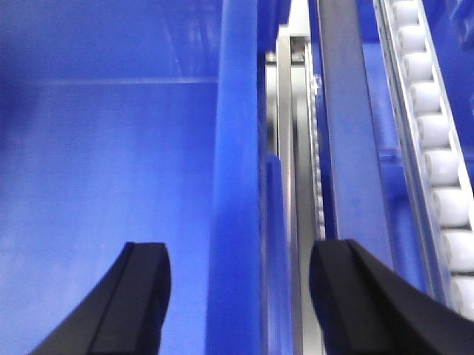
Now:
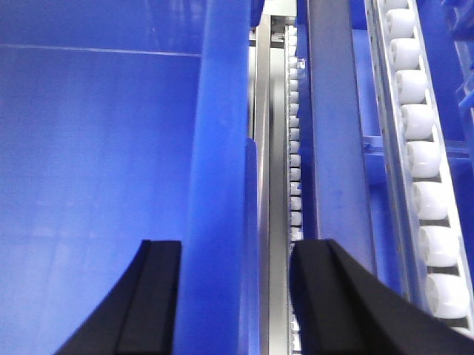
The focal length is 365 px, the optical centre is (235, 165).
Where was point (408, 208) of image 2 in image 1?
[428, 214]
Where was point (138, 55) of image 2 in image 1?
[166, 84]
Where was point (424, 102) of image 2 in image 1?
[439, 112]
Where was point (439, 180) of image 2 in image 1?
[459, 188]
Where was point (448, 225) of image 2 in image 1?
[470, 230]
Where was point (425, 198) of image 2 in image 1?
[445, 204]
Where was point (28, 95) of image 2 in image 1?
[72, 125]
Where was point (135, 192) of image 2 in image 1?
[167, 208]
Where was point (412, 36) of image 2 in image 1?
[424, 50]
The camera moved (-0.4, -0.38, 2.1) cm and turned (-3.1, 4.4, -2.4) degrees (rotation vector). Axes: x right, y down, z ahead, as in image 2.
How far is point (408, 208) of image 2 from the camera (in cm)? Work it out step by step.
In image 1: (428, 214)
Lens distortion: small
Without the rotation = (428, 214) rotated by (3.1, -4.4, 2.4) degrees = (391, 200)
Disparity in x = 391 - 408 = -17 px
Pixels from centre = 391 - 235 = 156 px
Depth = (focal length × move right - pixels from centre × move ahead) / disparity = (365 × (-0.4) - 156 × 2.1) / (-17) = (-146 - 327.6) / (-17) = -473.6 / (-17) = 27.9 cm
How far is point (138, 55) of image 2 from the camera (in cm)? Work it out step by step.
In image 1: (166, 84)
Lens distortion: small
Without the rotation = (166, 84) rotated by (3.1, -4.4, 2.4) degrees = (139, 58)
Disparity in y = 58 - 55 = 3 px, too small to triangulate
Depth ≈ 30.1 cm
